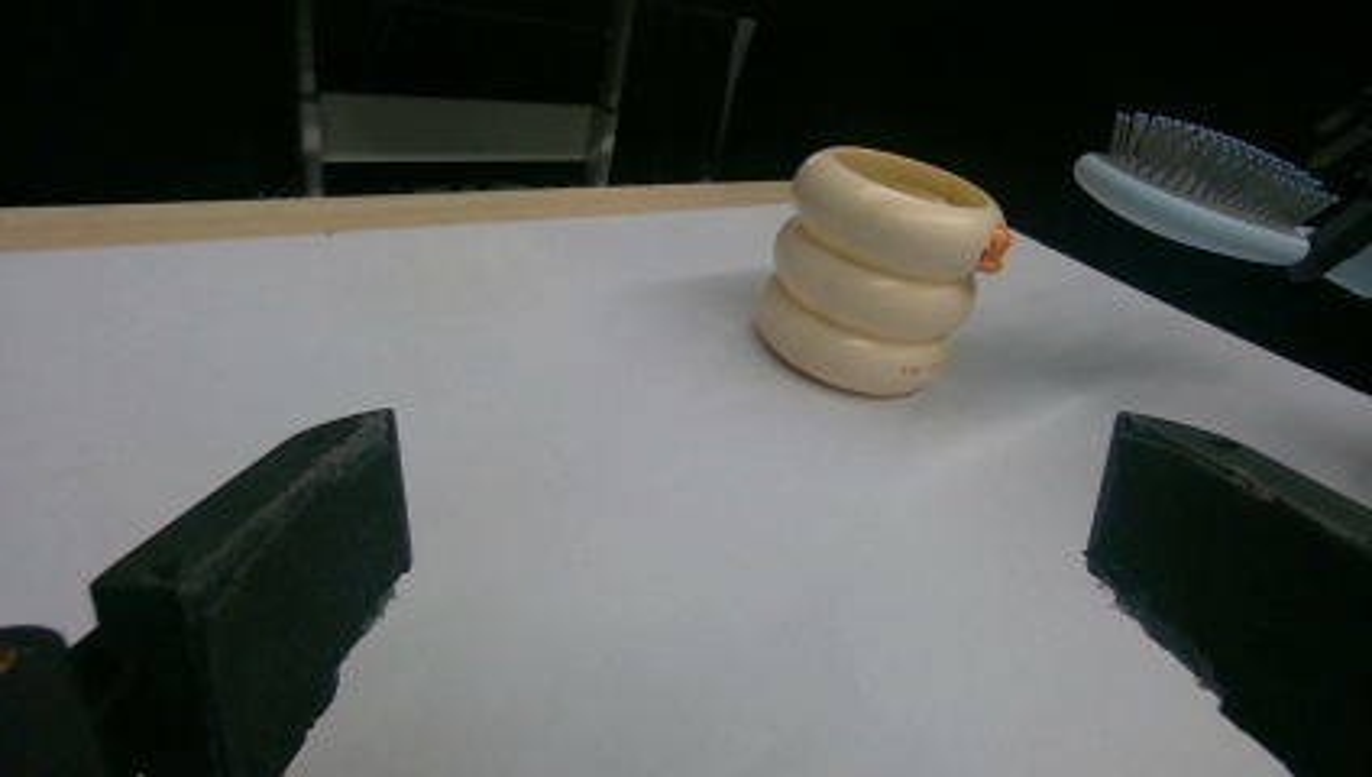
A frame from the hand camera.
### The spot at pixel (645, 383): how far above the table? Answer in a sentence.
Measured up from the table, the spot at pixel (645, 383) is at 0.0 in.

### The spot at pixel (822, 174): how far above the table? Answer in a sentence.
Measured up from the table, the spot at pixel (822, 174) is at 3.7 in.

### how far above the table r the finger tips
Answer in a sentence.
The tool tip's height over the table is 4.4 in.

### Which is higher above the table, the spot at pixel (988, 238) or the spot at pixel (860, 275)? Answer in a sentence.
The one that's higher is the spot at pixel (988, 238).

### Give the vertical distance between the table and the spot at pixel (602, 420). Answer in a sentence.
Relative to the table, the height of the spot at pixel (602, 420) is 0.0 in.

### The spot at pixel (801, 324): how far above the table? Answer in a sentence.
The spot at pixel (801, 324) is 1.1 in above the table.

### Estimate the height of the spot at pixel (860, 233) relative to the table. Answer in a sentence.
Measured up from the table, the spot at pixel (860, 233) is at 3.2 in.

